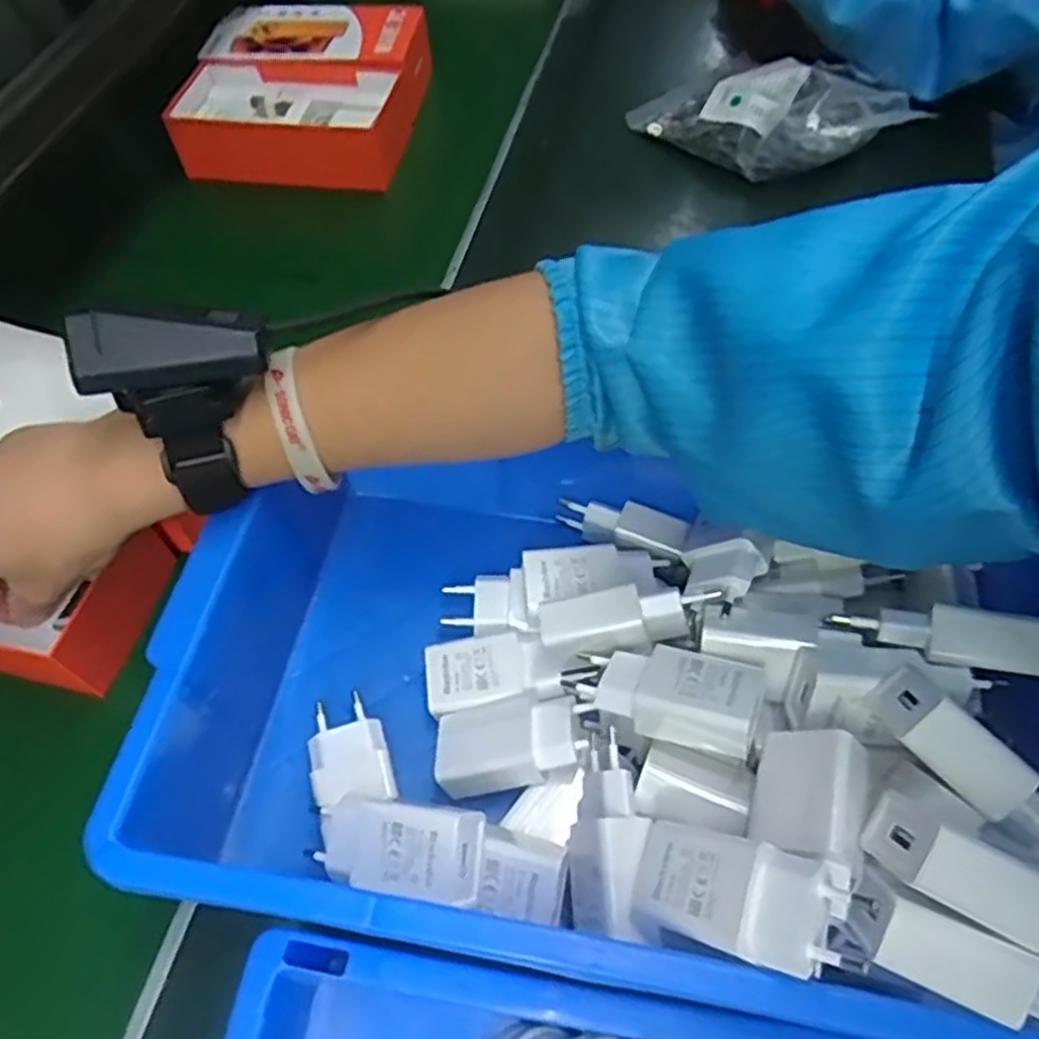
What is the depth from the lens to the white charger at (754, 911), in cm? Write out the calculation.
Opposite edges: (636, 874), (843, 929)
Physical size across the line of sight ≈ 7.3 cm
Size in pixels = √((843 − 636)² + (929 − 874)²) = 214 px
Focal length ≈ 800 px
Distance from the camera = focal length × physical size ÷ size in pixels = 800 × 7.3 ÷ 214 = 27.3 cm
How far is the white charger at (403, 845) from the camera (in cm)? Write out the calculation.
Opposite edges: (323, 841), (481, 861)
Physical size across the line of sight ≈ 6.5 cm
Size in pixels = √((481 − 323)² + (861 − 841)²) = 159 px
Distance from the camera = focal length × physical size ÷ size in pixels = 800 × 6.5 ÷ 159 = 32.7 cm
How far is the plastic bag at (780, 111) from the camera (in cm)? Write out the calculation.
Opposite edges: (632, 109), (922, 119)
Physical size across the line of sight ≈ 22.8 cm
Size in pixels = √((922 − 632)² + (119 − 109)²) = 290 px
Distance from the camera = focal length × physical size ÷ size in pixels = 800 × 22.8 ÷ 290 = 62.9 cm
